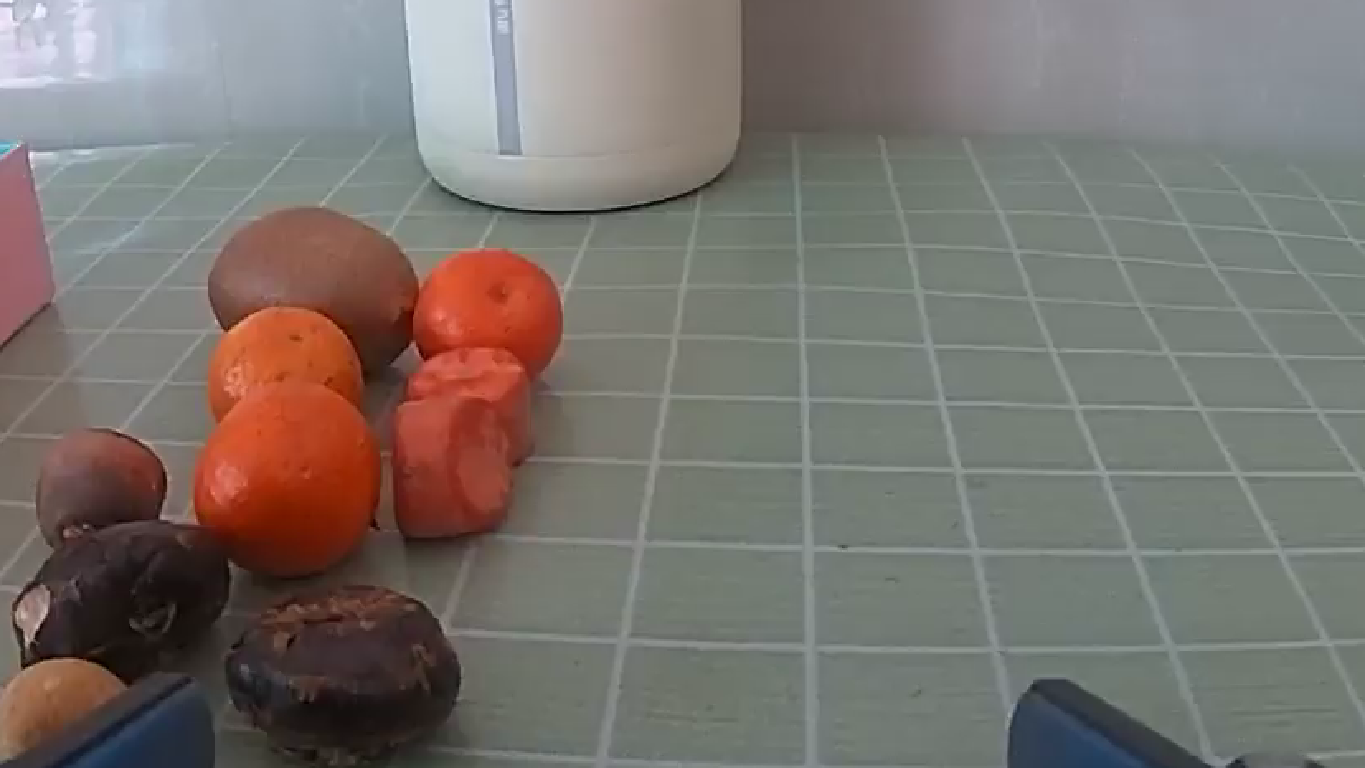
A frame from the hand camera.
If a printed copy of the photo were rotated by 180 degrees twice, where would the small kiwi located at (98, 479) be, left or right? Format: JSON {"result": "left"}
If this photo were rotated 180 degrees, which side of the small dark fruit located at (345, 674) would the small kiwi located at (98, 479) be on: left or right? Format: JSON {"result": "right"}
